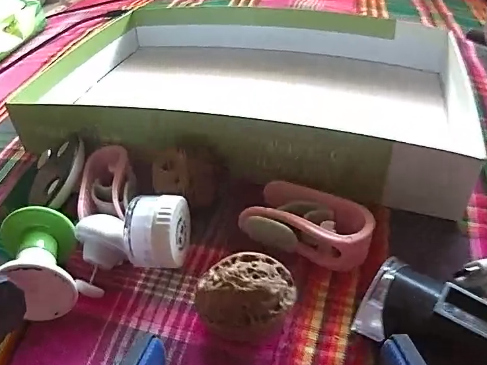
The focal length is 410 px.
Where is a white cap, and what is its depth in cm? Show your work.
Location: (156, 219)
Endpoints: (157, 195), (157, 267)
Apparent size = 267 - 195 = 72 px
Physical size ~ 2.6 cm
Depth = focal length * physical size / apparent size = 410 * 2.6 / 72 = 14.8 cm
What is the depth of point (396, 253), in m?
0.156
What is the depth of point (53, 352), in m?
0.131
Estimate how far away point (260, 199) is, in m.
0.177
